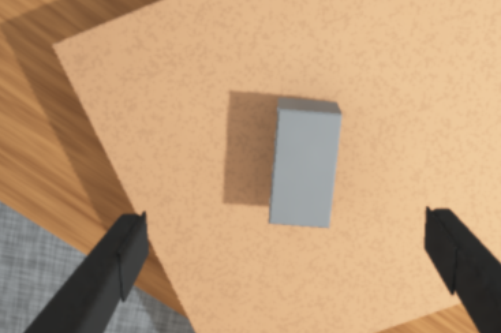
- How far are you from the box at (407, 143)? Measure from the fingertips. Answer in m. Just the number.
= 0.166
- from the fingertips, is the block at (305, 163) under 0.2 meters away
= yes
